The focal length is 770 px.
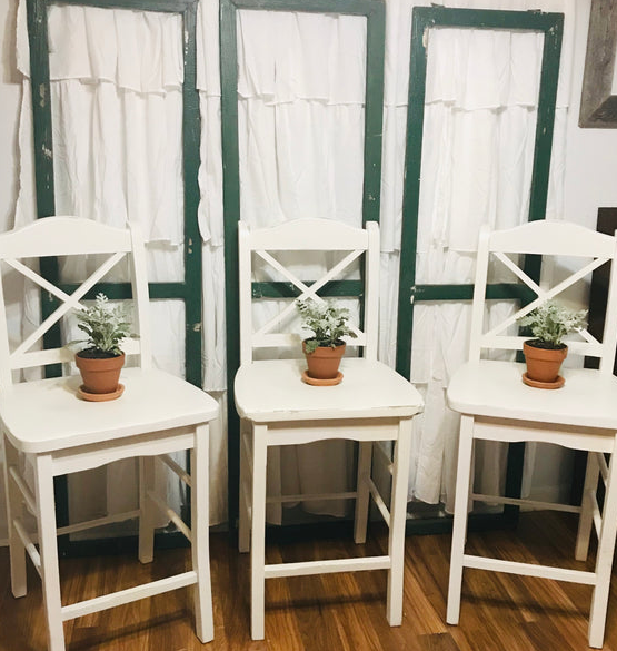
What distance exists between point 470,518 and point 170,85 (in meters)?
1.73

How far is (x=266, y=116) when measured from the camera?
2.32m

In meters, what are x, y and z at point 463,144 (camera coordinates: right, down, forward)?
(0.49, -0.57, 2.44)

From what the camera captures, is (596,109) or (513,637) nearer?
(513,637)

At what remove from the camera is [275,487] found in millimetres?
2561

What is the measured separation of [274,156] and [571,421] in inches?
45.4

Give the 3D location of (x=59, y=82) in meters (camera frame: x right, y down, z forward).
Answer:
(-0.70, -0.69, 2.19)

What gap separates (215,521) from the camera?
8.49ft

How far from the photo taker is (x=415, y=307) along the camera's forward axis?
2.53m

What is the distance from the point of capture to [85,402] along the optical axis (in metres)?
2.01

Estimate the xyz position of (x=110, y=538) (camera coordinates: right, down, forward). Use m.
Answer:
(-0.65, 0.70, 2.52)

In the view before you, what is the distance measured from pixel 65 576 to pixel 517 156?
1.95m

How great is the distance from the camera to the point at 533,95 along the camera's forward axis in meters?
2.43

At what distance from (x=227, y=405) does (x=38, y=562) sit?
0.78 m

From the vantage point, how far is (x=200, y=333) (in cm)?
243

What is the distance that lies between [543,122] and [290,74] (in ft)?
2.67

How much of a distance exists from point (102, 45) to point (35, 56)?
0.61 ft

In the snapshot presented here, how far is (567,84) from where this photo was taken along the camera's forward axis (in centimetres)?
245

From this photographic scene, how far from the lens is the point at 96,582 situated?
2.36 meters
